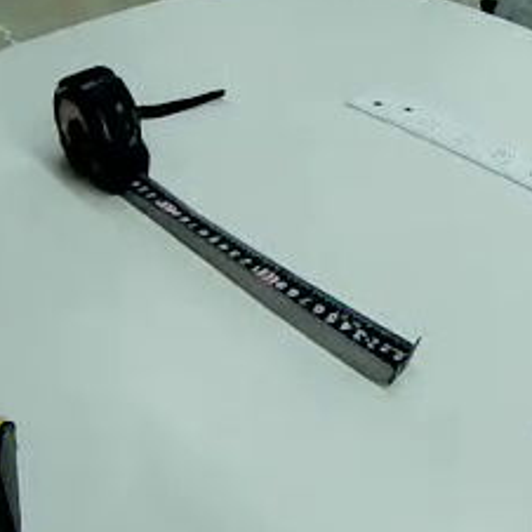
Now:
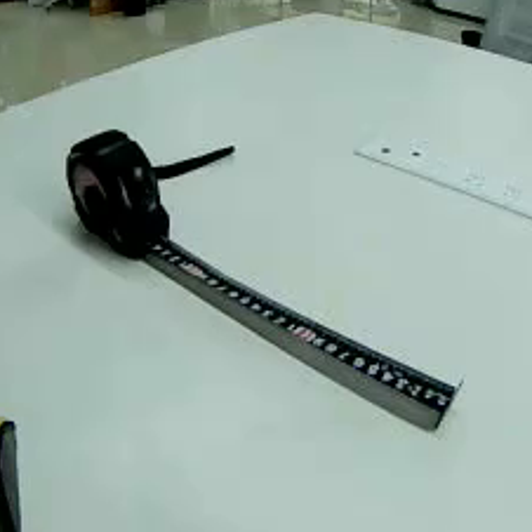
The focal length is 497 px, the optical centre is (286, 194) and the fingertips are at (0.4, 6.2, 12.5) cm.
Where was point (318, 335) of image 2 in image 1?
[281, 278]
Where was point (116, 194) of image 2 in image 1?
[97, 128]
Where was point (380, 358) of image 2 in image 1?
[340, 307]
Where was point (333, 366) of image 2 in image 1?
[294, 312]
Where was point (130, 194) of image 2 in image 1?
[111, 129]
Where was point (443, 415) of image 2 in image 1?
[400, 371]
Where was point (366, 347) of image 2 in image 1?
[327, 294]
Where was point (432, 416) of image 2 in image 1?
[386, 370]
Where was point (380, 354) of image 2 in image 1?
[341, 303]
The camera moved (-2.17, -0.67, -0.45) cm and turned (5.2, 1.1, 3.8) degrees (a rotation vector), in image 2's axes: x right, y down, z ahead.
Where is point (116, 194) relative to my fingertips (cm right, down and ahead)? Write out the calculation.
In image 1: (97, 128)
Lens distortion: too large to triangulate
Depth by eye ≈ 34.8 cm
Right of the camera ≈ -12.4 cm
Down from the camera ≈ 0.0 cm
Offset = (right, down, depth) - fingertips = (-12.4, 0.0, 34.8) - (0.4, 6.2, 12.5) = (-12.8, -6.2, 22.3) cm
Is that point where the fingertips would close? no
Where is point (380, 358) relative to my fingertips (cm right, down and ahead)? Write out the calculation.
In image 1: (340, 307)
Lens distortion: too large to triangulate
Depth by eye ≈ 28.4 cm
Right of the camera ≈ 5.6 cm
Down from the camera ≈ 9.9 cm
Offset = (right, down, depth) - fingertips = (5.6, 9.9, 28.4) - (0.4, 6.2, 12.5) = (5.2, 3.7, 15.9) cm
Is that point where the fingertips would close? no
